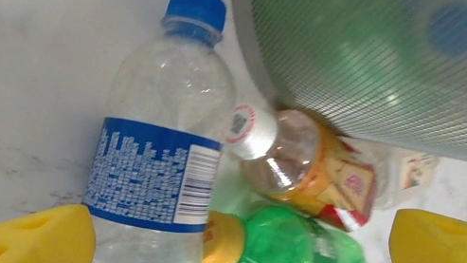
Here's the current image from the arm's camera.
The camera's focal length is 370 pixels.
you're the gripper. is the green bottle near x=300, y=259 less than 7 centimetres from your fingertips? No
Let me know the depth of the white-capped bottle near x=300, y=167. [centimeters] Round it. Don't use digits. Twenty-two centimetres
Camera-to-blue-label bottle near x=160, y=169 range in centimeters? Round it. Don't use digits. Fifteen centimetres
